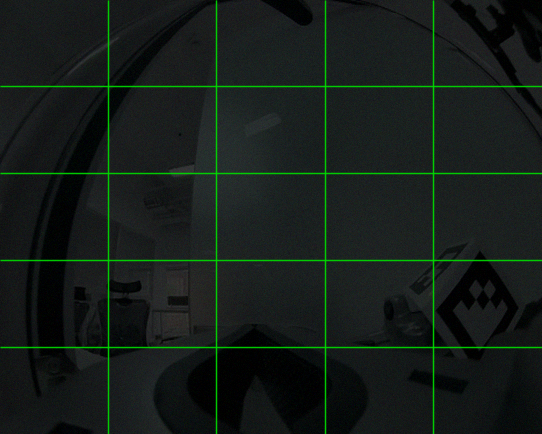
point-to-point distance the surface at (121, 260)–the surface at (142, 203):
143 cm
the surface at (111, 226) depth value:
255 cm
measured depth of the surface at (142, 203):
346 cm
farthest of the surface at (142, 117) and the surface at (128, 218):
the surface at (128, 218)
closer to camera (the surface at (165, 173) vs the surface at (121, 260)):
the surface at (121, 260)
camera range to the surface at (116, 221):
266 cm
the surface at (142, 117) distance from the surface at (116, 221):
197 cm
